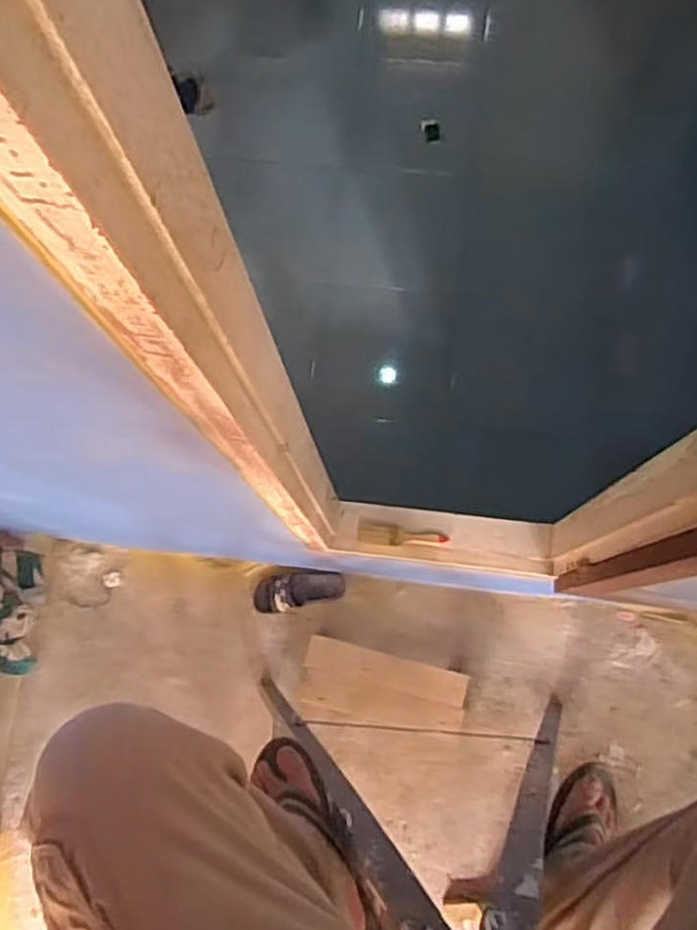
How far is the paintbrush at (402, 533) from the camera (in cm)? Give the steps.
Edge pixels: (356, 531), (449, 543)
True size across the line of sight ≈ 19.0 cm
Size in pixels = √((449 - 356)² + (543 - 531)²) = 94 px
Focal length ≈ 720 px
Distance from the camera = focal length · true size / size in pixels = 720 · 19.0 / 94 = 145.5 cm
